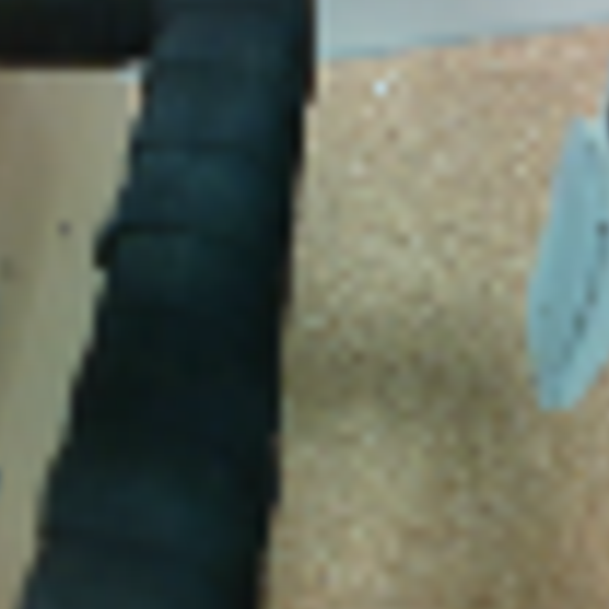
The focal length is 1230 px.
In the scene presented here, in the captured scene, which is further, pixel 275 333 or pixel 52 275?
pixel 52 275

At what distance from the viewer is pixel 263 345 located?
0.177 meters

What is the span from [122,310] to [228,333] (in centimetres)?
1.6

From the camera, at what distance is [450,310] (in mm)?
370

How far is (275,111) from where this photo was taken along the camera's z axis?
208mm

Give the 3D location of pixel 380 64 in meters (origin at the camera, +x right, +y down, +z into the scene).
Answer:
(0.027, -0.087, 0.447)

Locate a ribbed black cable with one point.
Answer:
(169,404)

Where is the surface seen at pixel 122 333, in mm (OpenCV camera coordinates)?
(-26, 4, 175)

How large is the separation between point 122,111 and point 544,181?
0.135 m

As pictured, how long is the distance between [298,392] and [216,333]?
0.610 ft

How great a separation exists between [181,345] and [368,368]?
7.59 inches

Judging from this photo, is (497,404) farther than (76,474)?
Yes

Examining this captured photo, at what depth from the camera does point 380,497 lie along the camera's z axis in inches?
13.12

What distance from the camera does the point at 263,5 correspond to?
0.225m

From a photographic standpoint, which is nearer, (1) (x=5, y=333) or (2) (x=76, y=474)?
(2) (x=76, y=474)

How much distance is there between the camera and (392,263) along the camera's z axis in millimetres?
386

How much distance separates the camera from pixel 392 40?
450 mm

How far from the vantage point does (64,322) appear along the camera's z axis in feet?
1.002
